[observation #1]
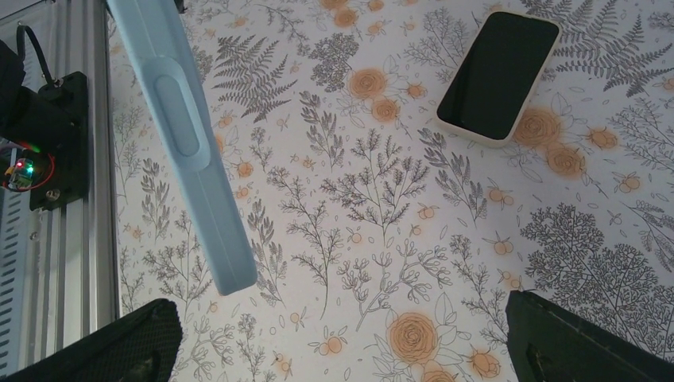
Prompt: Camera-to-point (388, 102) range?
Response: 0.361 m.

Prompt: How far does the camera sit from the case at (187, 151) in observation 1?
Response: 0.085 m.

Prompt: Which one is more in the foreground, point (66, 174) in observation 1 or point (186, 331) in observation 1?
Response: Point (186, 331) in observation 1.

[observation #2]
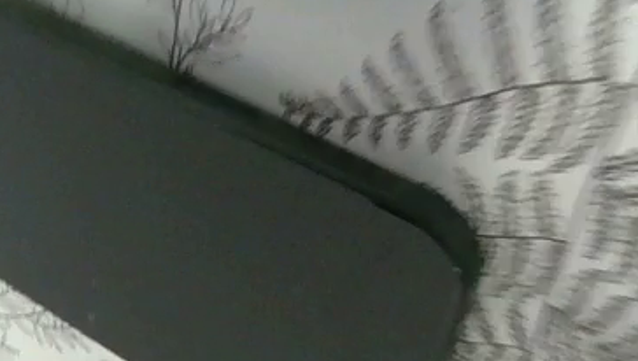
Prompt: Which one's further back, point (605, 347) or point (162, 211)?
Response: Point (162, 211).

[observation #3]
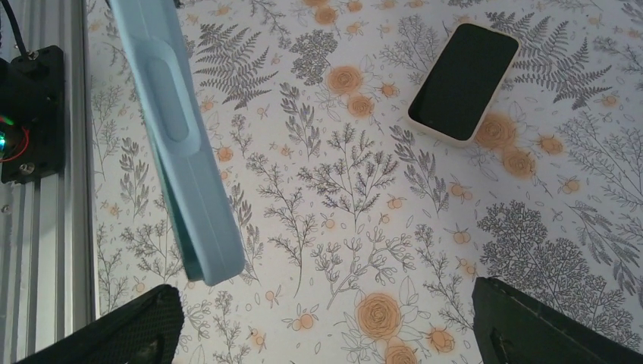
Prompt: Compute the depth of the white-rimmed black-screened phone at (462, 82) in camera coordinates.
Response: 0.349 m.

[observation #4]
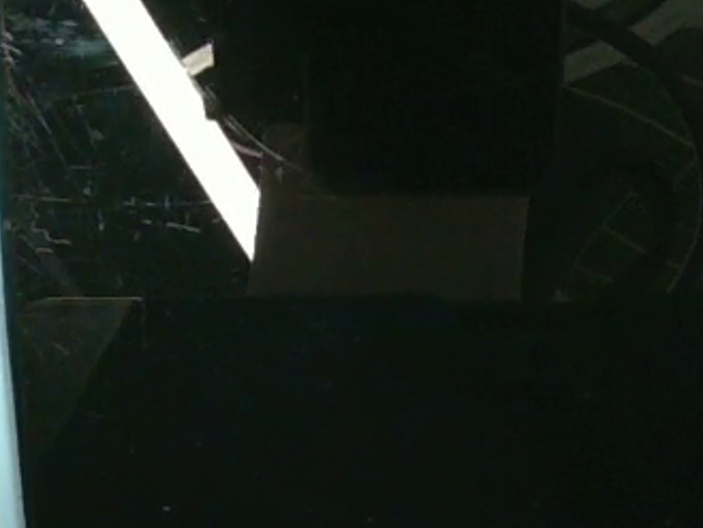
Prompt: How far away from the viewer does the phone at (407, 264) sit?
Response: 0.082 m.

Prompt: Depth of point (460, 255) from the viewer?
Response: 0.081 m.

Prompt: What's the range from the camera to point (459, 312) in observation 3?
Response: 0.284 m.

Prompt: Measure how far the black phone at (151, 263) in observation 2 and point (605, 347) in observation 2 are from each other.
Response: 0.090 m.

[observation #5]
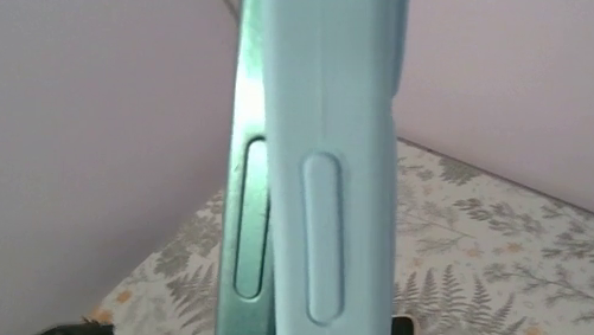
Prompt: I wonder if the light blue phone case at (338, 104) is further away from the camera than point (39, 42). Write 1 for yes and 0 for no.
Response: 0

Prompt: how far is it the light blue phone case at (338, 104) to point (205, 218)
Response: 0.703 m.

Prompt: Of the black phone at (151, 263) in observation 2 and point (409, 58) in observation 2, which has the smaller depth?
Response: Point (409, 58) in observation 2.

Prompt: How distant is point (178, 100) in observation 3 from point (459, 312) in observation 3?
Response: 0.289 m.

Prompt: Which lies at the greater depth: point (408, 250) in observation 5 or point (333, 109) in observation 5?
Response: Point (408, 250) in observation 5.

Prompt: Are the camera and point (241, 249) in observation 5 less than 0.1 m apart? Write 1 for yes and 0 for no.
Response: 1

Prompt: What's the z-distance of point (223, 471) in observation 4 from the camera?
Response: 0.083 m.

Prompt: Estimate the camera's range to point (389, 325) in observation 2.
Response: 0.126 m.

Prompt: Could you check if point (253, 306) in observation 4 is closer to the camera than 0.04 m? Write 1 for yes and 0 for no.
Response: 0

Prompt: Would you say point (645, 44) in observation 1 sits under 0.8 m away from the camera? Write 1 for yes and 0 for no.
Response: 1

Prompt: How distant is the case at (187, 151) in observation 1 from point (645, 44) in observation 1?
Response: 0.428 m.

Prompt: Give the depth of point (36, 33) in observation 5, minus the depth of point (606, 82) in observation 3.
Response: 0.285 m.

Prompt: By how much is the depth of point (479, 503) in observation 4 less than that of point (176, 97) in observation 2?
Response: 0.051 m.

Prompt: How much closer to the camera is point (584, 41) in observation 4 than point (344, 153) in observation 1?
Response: 0.272 m.

